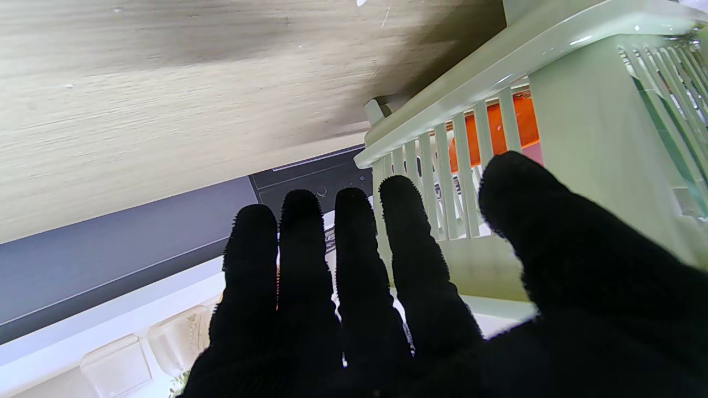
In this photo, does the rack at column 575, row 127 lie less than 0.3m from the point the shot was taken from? Yes
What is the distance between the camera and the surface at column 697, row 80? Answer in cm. Around 20.2cm
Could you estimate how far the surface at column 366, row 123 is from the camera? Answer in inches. Around 16.4in
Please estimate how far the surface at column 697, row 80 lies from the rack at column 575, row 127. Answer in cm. Around 13.5cm
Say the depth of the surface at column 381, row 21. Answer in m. Around 0.191m
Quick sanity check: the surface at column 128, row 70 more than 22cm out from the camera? No
